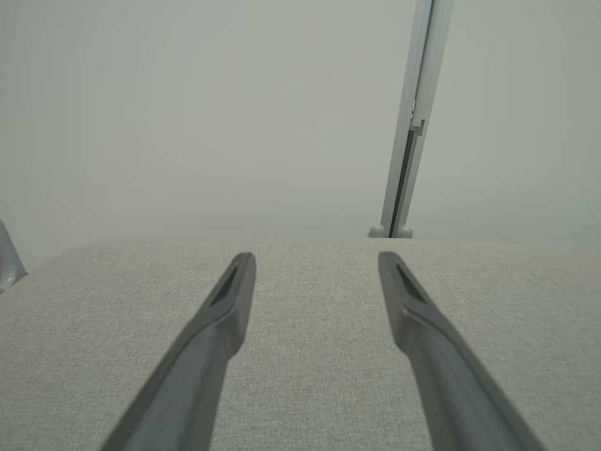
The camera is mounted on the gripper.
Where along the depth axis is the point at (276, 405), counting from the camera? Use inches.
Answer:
8.4
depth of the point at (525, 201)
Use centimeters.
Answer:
76.5
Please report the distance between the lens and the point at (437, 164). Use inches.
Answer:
28.8
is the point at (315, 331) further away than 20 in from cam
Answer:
no
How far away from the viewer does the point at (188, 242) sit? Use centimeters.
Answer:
45.4
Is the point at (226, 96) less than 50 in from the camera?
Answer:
yes
